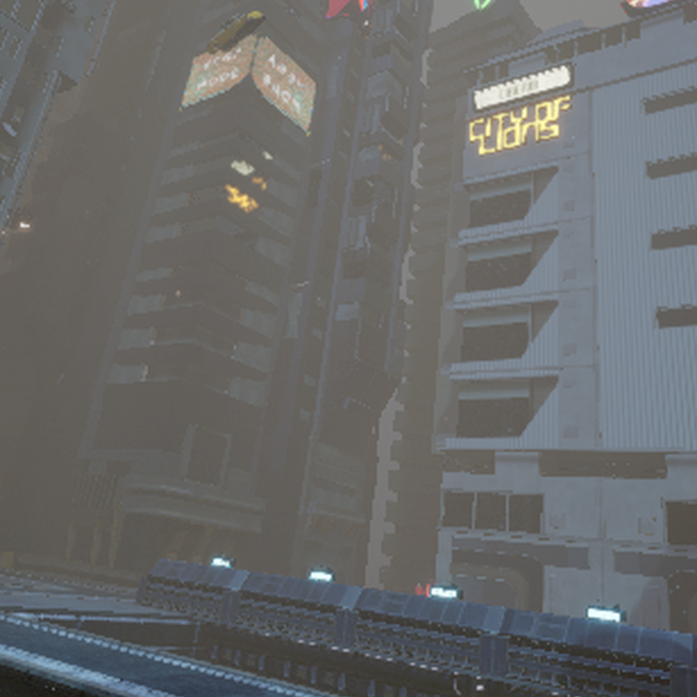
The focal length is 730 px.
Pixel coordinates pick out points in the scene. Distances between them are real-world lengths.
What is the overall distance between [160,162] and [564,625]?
51184 millimetres

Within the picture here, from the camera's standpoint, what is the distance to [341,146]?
65539 millimetres

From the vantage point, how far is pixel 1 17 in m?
40.9

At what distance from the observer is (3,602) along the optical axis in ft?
92.8

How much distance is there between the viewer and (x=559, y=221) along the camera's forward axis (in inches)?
2272

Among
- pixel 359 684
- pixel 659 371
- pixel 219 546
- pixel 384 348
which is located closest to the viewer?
pixel 359 684

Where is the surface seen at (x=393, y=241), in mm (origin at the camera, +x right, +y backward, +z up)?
(4144, -65631, 10219)

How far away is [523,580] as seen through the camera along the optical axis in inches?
2053

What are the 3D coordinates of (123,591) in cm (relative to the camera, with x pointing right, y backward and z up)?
(-1268, -4405, -1311)

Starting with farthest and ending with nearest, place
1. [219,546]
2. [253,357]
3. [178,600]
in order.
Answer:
[253,357], [219,546], [178,600]

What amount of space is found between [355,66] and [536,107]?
18556mm

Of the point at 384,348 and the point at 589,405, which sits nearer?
the point at 589,405

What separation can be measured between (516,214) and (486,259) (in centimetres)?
466

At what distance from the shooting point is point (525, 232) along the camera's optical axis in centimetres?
5933

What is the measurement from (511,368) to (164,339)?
2675cm

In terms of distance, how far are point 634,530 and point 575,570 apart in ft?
15.5

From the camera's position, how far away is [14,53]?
41.7 meters

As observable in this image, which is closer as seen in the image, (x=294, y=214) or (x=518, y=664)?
(x=518, y=664)

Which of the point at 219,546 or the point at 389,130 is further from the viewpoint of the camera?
the point at 389,130

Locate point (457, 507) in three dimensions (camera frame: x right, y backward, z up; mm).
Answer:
(8087, -56609, -11115)

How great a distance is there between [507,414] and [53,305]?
36210mm

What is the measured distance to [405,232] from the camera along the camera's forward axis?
217 ft

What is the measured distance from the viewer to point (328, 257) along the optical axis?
62859 mm
